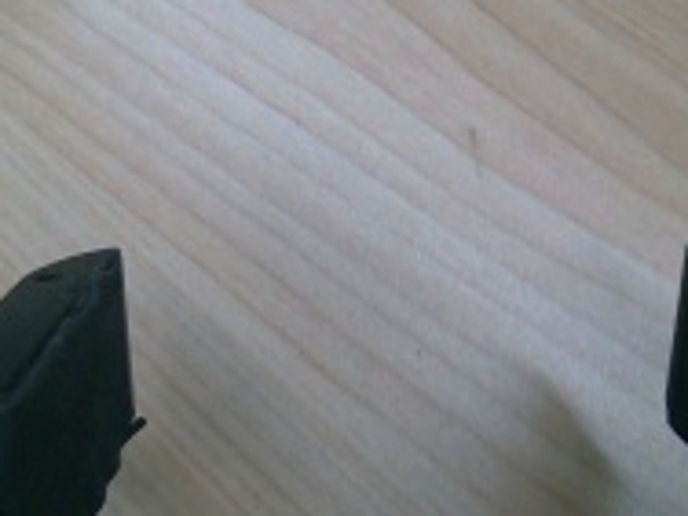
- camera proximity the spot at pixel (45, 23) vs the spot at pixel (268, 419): The spot at pixel (268, 419).
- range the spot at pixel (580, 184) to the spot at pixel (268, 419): 6.5 cm.
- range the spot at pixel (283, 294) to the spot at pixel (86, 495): 4.9 cm.
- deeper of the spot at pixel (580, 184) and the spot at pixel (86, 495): The spot at pixel (580, 184).
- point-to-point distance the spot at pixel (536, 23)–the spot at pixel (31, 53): 9.0 cm.
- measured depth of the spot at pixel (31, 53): 13.3 cm.
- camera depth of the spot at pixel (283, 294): 12.1 cm.
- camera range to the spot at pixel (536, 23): 14.7 cm.
